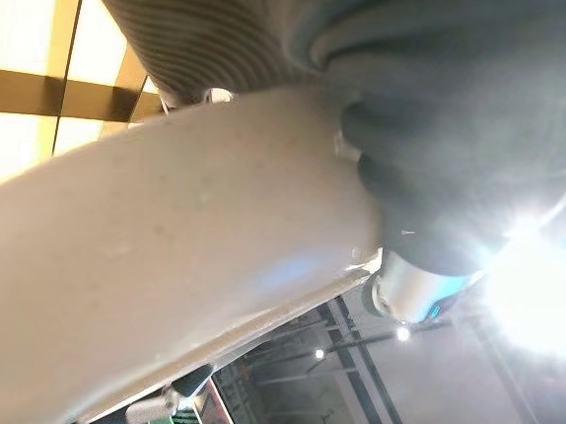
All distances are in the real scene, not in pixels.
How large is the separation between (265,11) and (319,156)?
1.15 inches

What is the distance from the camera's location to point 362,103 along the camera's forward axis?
0.063m

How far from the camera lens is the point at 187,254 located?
0.196 feet

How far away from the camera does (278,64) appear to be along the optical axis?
7.1 cm

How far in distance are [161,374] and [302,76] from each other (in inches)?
3.57

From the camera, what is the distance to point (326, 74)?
65 mm

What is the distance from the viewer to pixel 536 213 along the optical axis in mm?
62

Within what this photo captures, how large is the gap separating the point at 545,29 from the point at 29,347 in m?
0.097

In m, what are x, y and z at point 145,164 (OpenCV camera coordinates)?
(-0.028, -0.010, 0.062)

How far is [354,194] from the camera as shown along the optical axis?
0.230 feet

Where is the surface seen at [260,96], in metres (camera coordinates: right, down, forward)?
(-0.005, -0.026, 0.070)

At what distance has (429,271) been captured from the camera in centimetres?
7.3

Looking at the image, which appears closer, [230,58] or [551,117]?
[551,117]

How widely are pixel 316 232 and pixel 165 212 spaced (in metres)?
0.032

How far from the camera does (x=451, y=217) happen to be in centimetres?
6.6
